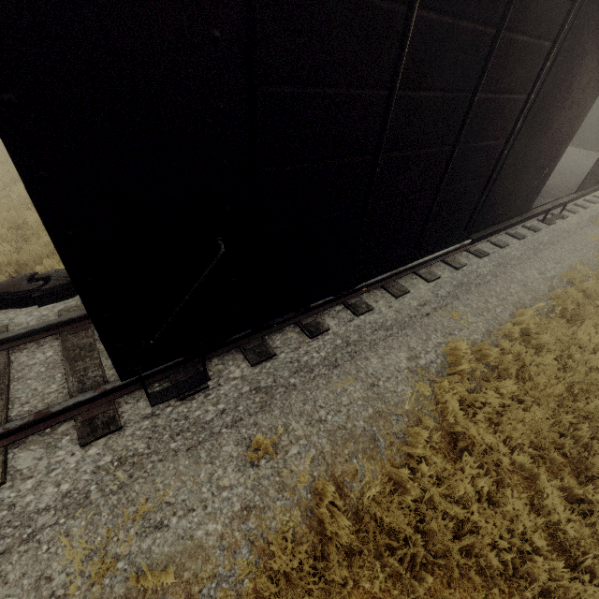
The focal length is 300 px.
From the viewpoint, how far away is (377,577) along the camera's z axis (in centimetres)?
317

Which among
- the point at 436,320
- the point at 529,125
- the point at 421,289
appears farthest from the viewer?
the point at 421,289

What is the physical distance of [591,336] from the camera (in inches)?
229

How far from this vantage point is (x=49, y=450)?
3.20 metres

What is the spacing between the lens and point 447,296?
20.1 ft

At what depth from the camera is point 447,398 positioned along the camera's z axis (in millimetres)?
4379

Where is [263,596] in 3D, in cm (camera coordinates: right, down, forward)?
(-35, 288, 290)

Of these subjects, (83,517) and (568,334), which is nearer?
(83,517)

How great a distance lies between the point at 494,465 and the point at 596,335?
4083mm

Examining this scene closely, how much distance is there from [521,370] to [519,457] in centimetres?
197

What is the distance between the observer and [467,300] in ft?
20.3

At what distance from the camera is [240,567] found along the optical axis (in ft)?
9.54

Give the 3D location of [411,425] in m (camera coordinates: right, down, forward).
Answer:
(1.56, 1.76, 4.19)

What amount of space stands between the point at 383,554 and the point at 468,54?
5058 mm

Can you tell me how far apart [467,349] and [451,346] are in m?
0.52

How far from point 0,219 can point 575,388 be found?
466 inches

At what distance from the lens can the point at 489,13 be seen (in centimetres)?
270

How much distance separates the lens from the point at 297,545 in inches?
124

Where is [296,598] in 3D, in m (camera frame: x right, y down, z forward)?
(-0.03, 2.72, 2.73)

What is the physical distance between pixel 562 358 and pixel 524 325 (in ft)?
2.90

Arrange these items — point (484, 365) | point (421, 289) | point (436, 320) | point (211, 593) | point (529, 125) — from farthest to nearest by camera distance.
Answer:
point (421, 289) > point (436, 320) > point (484, 365) > point (529, 125) > point (211, 593)
